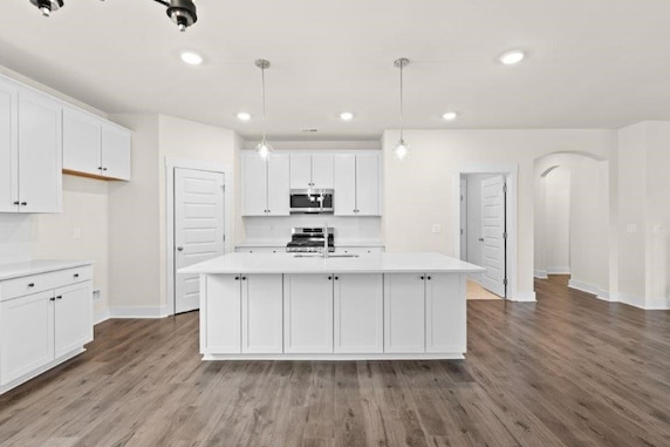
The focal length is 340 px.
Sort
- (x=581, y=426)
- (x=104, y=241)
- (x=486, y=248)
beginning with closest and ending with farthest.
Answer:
(x=581, y=426)
(x=104, y=241)
(x=486, y=248)

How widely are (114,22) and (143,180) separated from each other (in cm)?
241

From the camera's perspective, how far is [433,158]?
5271 millimetres

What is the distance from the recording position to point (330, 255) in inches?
148

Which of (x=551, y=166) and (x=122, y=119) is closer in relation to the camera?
(x=122, y=119)

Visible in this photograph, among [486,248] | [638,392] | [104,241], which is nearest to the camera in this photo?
[638,392]

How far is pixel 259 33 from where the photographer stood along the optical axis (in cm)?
258

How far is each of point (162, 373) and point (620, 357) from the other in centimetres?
413

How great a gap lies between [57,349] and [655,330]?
6.16 metres

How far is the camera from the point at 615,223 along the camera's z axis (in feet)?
17.5

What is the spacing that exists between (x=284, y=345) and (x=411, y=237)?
2.89 m

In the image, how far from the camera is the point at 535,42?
2.73 meters

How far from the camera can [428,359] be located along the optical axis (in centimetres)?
314

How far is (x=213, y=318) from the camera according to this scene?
307 centimetres

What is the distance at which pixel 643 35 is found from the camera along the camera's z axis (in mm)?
2598

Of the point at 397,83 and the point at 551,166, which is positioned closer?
the point at 397,83

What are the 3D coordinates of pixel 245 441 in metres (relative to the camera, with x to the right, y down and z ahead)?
(-0.53, 1.28, 1.99)

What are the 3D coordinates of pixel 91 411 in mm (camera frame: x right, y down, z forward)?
(-1659, 1278, 2321)

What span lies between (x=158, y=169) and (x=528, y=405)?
469 centimetres

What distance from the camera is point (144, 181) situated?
14.7 ft

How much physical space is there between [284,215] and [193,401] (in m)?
3.58

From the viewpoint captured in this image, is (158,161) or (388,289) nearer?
(388,289)

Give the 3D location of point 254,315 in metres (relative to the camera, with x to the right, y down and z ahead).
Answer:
(-0.72, 0.82, 3.06)
